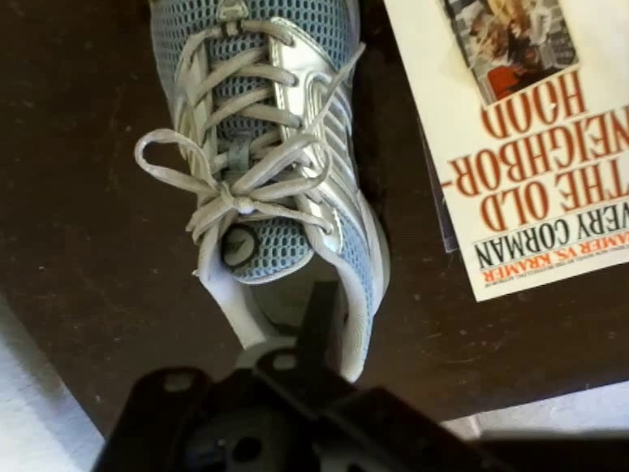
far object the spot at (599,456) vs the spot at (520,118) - the spot at (520,118)
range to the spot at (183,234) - 15.6 inches
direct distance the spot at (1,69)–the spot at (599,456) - 14.9 inches
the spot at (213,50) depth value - 10.8 inches
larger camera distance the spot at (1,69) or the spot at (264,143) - the spot at (1,69)
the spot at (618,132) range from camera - 10.8 inches
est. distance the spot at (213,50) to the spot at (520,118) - 5.8 inches
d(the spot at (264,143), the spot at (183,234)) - 5.8 inches
